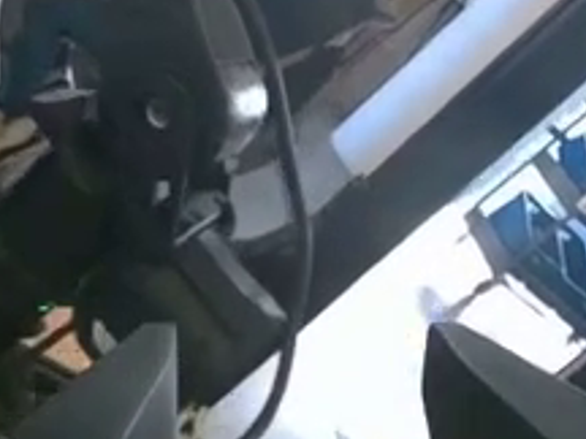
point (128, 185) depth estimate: 0.368 metres
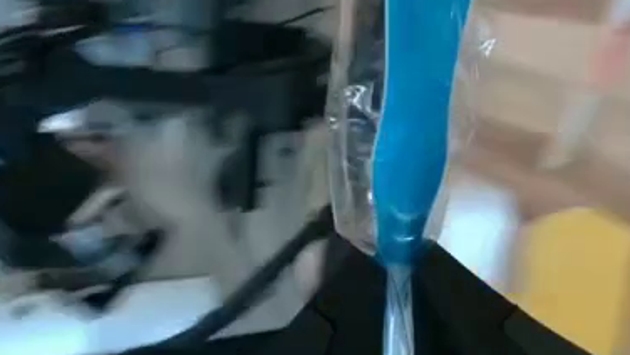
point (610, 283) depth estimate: 0.389 metres
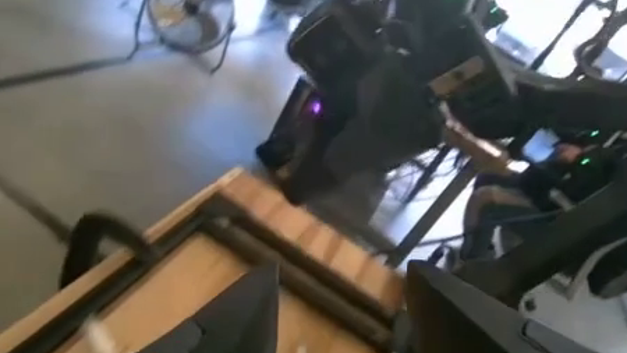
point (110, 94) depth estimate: 2.362 metres
